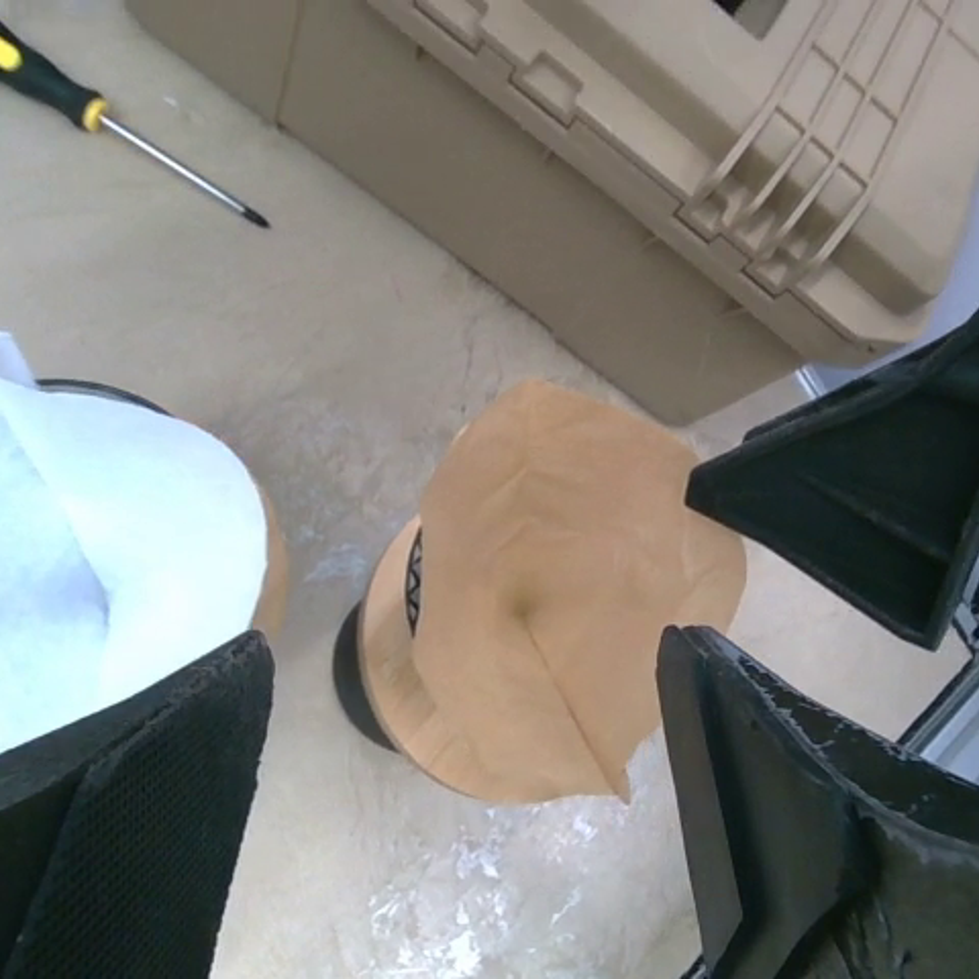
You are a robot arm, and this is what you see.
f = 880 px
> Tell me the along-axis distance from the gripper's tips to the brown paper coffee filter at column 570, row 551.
10 cm
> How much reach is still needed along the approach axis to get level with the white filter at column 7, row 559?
7 cm
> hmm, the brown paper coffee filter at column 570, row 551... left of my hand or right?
Right
